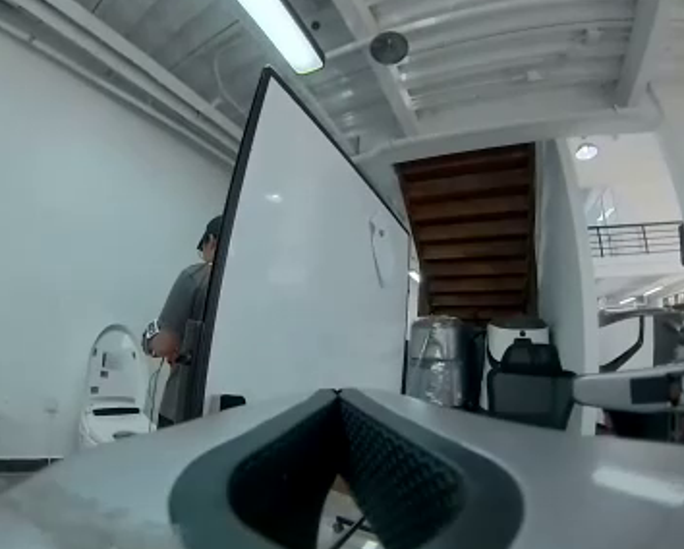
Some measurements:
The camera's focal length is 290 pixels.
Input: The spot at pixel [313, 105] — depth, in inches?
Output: 75.2
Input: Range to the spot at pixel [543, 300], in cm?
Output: 291.6
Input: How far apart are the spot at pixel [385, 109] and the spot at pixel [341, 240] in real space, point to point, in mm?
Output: 1767
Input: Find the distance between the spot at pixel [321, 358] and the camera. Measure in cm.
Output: 78.9
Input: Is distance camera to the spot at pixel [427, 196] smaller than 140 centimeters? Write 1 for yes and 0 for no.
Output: 0
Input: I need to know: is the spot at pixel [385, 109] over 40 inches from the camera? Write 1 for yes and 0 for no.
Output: 1
